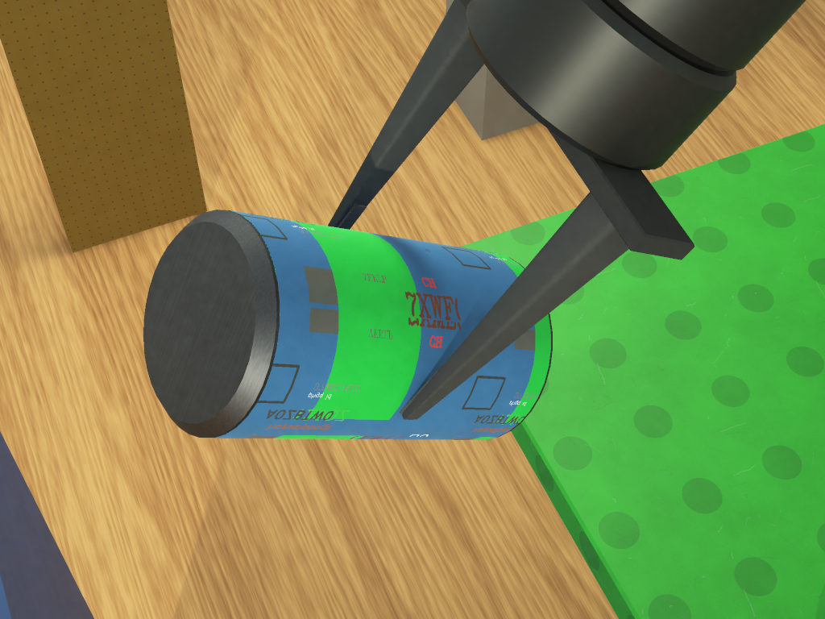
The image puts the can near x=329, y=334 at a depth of thirty-four centimetres.
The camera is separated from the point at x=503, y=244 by eighty-eight centimetres.
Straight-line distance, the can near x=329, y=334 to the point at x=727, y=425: fifty-one centimetres.
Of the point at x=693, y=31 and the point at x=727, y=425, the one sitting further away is the point at x=727, y=425.
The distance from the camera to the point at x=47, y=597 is seventy-seven centimetres.
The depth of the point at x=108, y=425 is one hundred fifty-nine centimetres.
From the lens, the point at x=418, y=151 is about one hundred ninety centimetres away.
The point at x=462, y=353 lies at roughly thirty-five centimetres from the camera.
